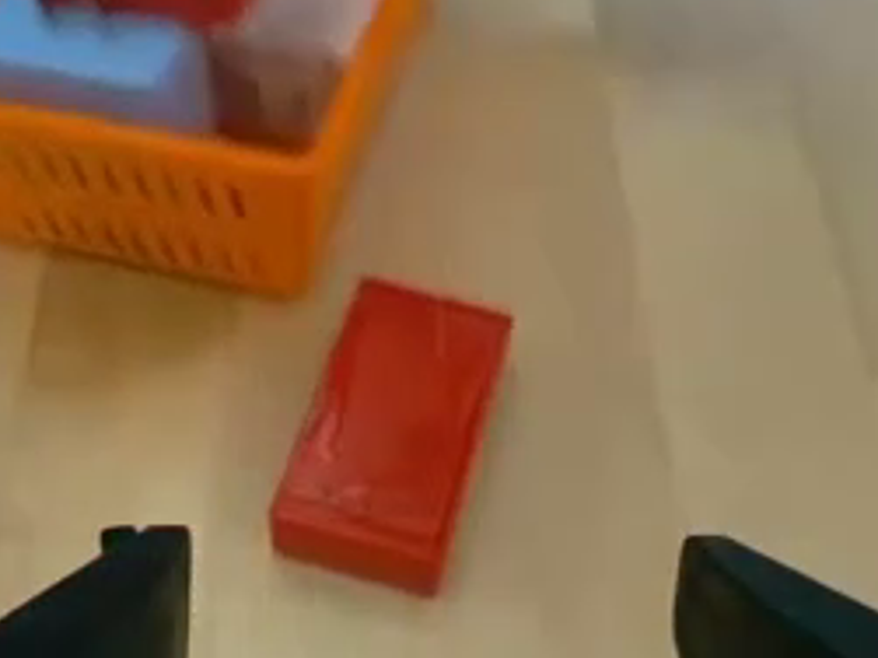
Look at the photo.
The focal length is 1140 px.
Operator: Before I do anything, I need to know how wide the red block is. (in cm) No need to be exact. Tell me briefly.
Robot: Something like 3 cm.
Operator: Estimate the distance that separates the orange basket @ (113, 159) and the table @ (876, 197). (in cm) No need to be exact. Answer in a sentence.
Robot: It's about 19 cm.
